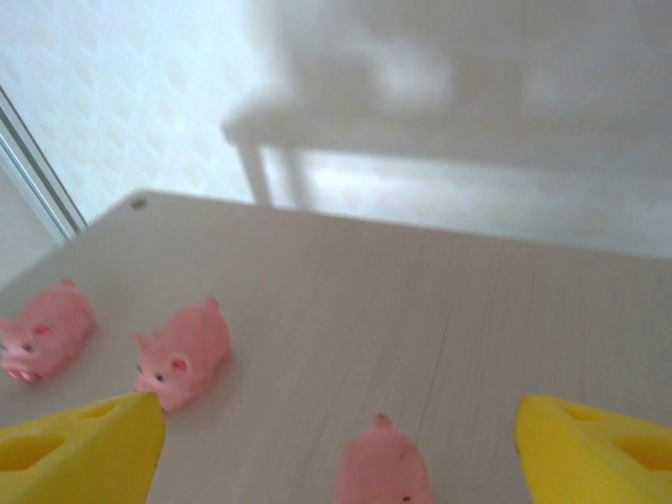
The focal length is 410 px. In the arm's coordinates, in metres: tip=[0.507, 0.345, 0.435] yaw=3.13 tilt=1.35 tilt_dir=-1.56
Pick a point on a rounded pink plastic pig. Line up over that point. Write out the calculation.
Rounded pink plastic pig: at (383, 469)
Where the gripper would land: (355, 495)
Error right in the picture ≈ 0.009 m
Error up in the picture ≈ 0.006 m
Picture right, in the arm's axes = (cos(yaw), sin(yaw)) = (cos(3.13), sin(3.13)) = (-1.000, 0.012)
Picture up, in the arm's axes = (-sin(yaw), cos(yaw)) = (-0.012, -1.000)
Move = error right × picture right + error up × picture up = 0.009 × (-1.000, 0.012) + 0.006 × (-0.012, -1.000) = (-0.009, -0.006) m
Goal = tip + move = (0.507, 0.345) + (-0.009, -0.006) = (0.498, 0.339) m
Length of the move = √((-0.009)² + (-0.006)²) = 0.011 m
Lined up before the move (within 0.02 m)? 0.011 < 0.02, so yes
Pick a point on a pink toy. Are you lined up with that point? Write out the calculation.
Pink toy: at (47, 335)
Where the gripper would land: (355, 495)
Error right in the picture ≈ -0.141 m
Error up in the picture ≈ 0.074 m
Picture right, in the arm's axes = (cos(yaw), sin(yaw)) = (cos(3.13), sin(3.13)) = (-1.000, 0.012)
Picture up, in the arm's axes = (-sin(yaw), cos(yaw)) = (-0.012, -1.000)
Move = error right × picture right + error up × picture up = -0.141 × (-1.000, 0.012) + 0.074 × (-0.012, -1.000) = (0.140, -0.076) m
Goal = tip + move = (0.507, 0.345) + (0.140, -0.076) = (0.647, 0.269) m
Length of the move = √(0.140² + (-0.076)²) = 0.159 m
Lined up (within 0.02 m)? 0.159 ≥ 0.02, so no
